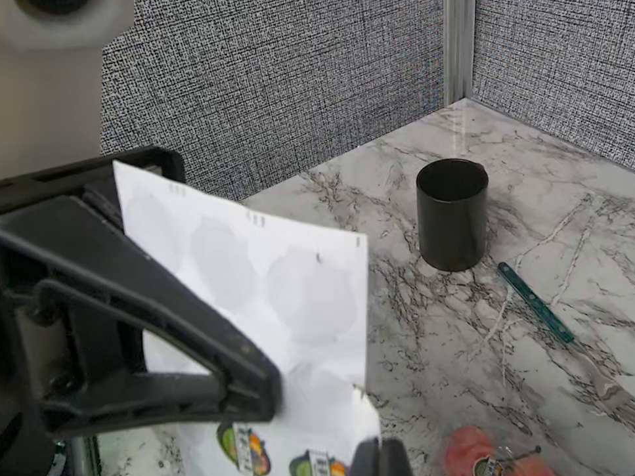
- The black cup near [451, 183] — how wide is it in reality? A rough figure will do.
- 0.07 meters
